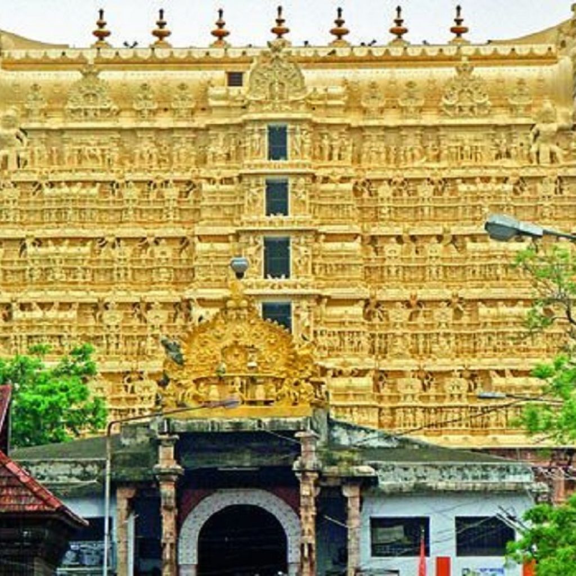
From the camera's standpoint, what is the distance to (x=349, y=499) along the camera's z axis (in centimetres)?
7294

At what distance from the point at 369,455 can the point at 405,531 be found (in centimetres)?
327

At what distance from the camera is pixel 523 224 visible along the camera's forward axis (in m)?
40.5

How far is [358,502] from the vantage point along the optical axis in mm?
73000

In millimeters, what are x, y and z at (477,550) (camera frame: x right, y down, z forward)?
(5439, 7540, 74062)

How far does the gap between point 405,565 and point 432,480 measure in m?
2.57

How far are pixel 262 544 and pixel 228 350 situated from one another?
225 inches

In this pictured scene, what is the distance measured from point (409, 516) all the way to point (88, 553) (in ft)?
30.6

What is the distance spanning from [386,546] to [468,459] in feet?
13.6

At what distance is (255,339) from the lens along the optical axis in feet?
246

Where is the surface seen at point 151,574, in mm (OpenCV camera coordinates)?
(-3926, 8249, 74188)

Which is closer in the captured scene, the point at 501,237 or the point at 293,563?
the point at 501,237

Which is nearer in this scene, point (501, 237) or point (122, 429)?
point (501, 237)

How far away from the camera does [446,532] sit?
7400cm

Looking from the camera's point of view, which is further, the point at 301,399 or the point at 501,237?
the point at 301,399

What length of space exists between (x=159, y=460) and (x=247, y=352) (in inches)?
179

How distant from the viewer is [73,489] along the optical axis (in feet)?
240

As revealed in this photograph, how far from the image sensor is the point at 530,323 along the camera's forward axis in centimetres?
7481

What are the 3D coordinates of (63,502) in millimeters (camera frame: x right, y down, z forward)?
(-6266, 5968, 71875)

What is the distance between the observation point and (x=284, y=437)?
7262cm

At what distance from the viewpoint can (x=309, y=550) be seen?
237ft
